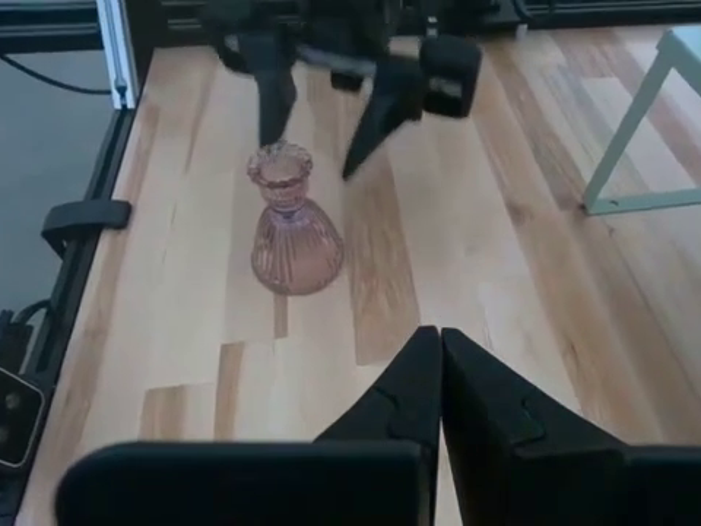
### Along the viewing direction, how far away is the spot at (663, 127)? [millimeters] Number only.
436

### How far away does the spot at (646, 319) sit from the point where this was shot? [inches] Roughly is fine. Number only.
12

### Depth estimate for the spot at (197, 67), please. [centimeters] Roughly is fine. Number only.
53

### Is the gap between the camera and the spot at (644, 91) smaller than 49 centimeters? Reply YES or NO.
YES

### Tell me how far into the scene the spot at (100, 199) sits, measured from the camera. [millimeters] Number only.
407

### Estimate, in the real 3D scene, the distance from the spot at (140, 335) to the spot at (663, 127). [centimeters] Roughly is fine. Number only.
49

